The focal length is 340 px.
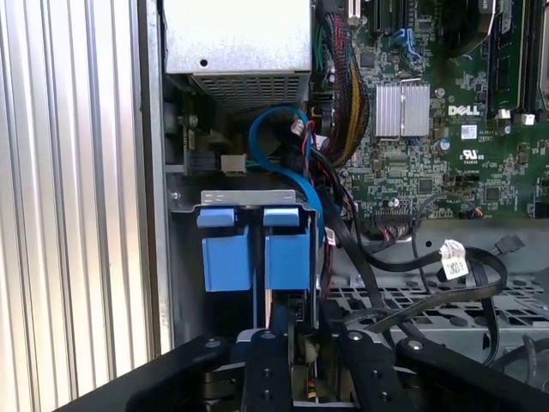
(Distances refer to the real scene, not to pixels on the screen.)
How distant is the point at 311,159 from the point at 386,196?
11.0 centimetres

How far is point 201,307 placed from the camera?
0.707 ft

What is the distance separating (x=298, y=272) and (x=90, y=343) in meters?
0.282

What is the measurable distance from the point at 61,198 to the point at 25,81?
0.112m

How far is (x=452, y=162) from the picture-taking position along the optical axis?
0.287m

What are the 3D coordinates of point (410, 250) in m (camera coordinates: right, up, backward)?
(0.123, -0.036, -0.308)

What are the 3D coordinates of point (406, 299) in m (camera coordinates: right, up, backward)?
(0.107, -0.073, -0.275)

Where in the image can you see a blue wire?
[255, 137]

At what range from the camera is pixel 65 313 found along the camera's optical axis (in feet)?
1.091

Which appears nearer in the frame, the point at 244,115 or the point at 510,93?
the point at 244,115

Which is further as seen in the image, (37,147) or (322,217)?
(37,147)

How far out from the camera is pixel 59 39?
1.005 ft

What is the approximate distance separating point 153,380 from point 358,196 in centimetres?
23.5

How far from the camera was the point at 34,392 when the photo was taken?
34.1 centimetres

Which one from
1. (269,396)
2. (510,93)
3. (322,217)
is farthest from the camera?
(510,93)

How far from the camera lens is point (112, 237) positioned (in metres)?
0.323

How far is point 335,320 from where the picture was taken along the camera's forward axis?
13.0 cm

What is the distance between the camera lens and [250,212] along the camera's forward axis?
16.4cm
